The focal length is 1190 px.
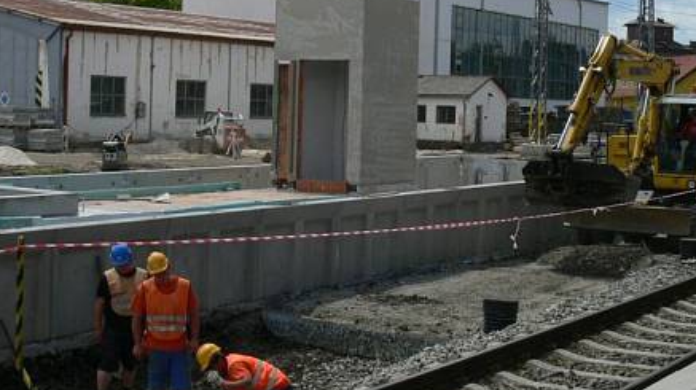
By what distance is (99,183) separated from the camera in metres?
23.1

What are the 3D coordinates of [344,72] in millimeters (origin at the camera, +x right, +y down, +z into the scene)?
(-67, -2611, 25253)

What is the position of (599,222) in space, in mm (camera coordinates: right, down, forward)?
(4553, 491, 21353)

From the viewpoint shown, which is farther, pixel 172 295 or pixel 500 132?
pixel 500 132

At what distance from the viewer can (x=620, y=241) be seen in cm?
2242

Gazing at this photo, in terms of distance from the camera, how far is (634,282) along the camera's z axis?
16.8 metres

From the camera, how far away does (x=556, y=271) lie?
20596 millimetres

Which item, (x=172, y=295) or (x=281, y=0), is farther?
(x=281, y=0)

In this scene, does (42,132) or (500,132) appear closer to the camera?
(42,132)

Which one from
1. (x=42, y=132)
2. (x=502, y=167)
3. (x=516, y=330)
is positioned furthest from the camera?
(x=42, y=132)

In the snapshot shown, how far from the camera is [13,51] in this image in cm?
4954

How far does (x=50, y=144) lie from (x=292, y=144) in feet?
72.9

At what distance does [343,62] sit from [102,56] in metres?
25.6

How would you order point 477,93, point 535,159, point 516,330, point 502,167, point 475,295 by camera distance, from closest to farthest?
point 516,330, point 475,295, point 535,159, point 502,167, point 477,93

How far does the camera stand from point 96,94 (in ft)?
159

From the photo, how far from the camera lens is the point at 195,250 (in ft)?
48.8

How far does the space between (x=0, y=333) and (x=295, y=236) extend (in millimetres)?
5167

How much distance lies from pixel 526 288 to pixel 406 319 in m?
3.80

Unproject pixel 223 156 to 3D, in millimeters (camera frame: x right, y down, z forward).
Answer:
(-4912, -1514, 47142)

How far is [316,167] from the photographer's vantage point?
25.5m

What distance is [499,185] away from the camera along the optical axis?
2318 centimetres

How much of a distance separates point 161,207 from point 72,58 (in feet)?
94.3

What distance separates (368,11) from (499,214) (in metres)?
4.80
